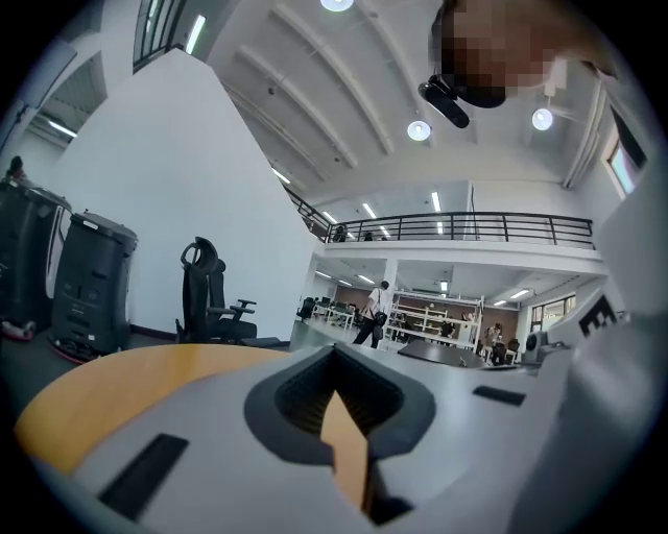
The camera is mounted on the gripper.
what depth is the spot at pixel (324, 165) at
About 6.064 m from the camera.
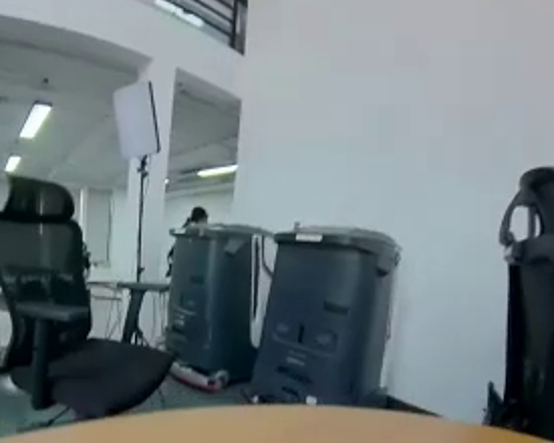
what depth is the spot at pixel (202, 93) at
About 2.944 m from the camera.
